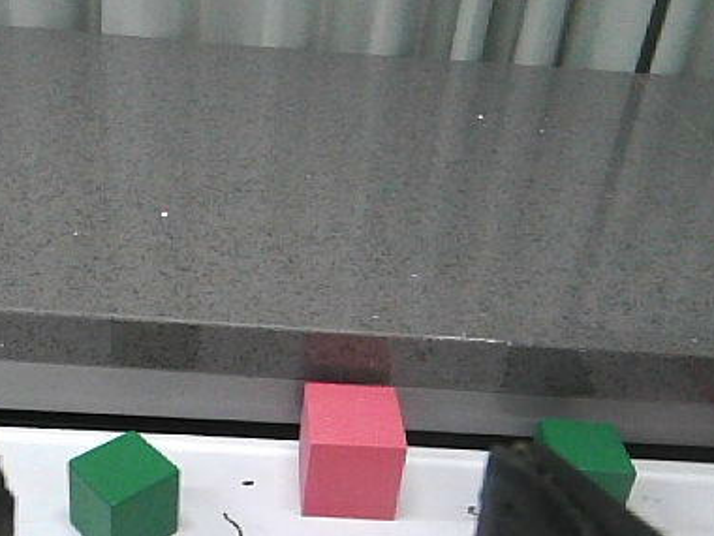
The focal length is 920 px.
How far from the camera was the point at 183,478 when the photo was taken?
59.5 cm

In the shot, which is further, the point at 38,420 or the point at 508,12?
the point at 508,12

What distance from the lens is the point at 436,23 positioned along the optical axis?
3.863 ft

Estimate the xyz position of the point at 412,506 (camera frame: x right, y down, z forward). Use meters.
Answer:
(0.035, 0.155, 0.603)

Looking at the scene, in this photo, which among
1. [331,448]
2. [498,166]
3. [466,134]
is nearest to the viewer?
[331,448]

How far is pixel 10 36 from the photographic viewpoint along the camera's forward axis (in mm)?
1066

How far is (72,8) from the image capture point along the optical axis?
3.713 ft

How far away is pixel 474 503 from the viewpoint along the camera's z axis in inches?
24.19

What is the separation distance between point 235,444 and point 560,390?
0.731ft

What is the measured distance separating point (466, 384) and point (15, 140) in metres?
0.460

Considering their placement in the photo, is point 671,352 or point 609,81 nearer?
point 671,352

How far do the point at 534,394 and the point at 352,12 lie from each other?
668 millimetres

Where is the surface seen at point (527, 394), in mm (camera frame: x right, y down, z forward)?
(113, 85, 635)

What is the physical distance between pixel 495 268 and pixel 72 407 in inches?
12.69

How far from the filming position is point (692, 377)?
635 millimetres

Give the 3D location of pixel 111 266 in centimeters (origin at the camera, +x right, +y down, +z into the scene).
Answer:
(-17.2, -0.1, 63.4)

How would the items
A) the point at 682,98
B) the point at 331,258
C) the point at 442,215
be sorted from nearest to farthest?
the point at 331,258, the point at 442,215, the point at 682,98

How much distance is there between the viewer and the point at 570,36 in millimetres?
1221

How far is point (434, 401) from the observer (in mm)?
636

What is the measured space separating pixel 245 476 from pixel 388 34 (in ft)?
2.304

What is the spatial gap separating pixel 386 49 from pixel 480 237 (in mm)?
495

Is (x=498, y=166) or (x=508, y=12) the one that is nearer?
(x=498, y=166)

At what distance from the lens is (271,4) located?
1114 millimetres
